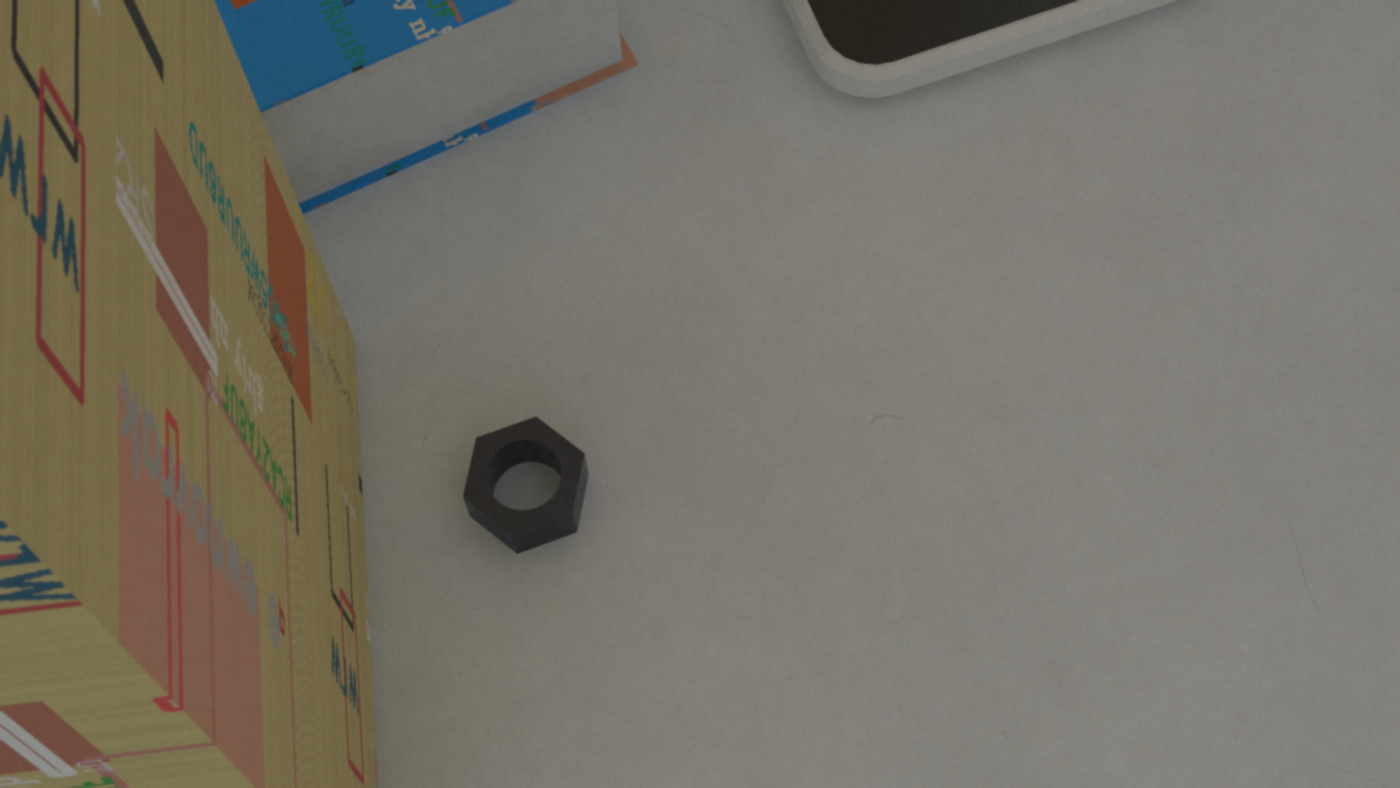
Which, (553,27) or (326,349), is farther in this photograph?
(553,27)

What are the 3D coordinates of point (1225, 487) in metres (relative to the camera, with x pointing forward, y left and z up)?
(0.306, -0.077, -0.014)

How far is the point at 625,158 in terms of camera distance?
331 mm

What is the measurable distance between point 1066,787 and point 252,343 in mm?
129

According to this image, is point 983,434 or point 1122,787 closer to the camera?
point 1122,787

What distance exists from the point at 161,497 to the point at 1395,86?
22.4 centimetres

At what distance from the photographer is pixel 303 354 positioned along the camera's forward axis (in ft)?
0.886

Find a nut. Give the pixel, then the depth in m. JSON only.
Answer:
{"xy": [515, 452], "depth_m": 0.306}

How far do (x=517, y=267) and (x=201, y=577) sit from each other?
0.133m

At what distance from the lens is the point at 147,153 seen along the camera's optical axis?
0.641ft

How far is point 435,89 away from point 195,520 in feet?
0.445

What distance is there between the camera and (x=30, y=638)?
16.2cm

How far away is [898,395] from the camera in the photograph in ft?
1.028

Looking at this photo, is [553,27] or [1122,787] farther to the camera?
[553,27]

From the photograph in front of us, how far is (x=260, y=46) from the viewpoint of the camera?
30.5cm

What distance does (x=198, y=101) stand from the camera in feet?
0.728

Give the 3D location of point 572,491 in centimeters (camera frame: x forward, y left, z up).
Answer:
(29.9, 1.8, -1.4)

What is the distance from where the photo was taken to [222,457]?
213 mm
